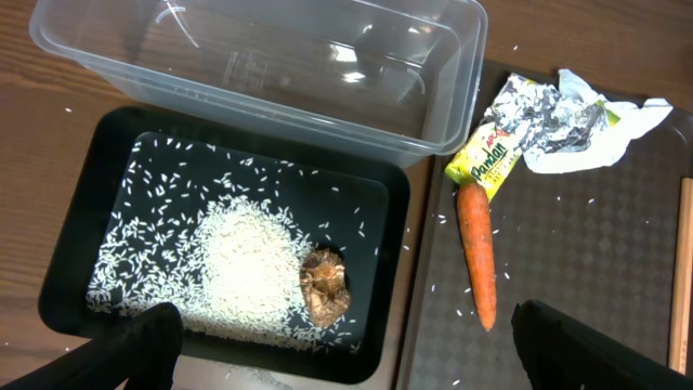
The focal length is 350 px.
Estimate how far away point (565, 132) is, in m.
0.327
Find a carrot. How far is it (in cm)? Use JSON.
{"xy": [472, 200], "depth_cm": 32.1}
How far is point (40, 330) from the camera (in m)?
0.300
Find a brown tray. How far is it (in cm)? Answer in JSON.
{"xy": [586, 252], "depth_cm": 35.2}
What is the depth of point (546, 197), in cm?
35.7
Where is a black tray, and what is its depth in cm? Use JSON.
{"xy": [371, 182], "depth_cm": 34.2}
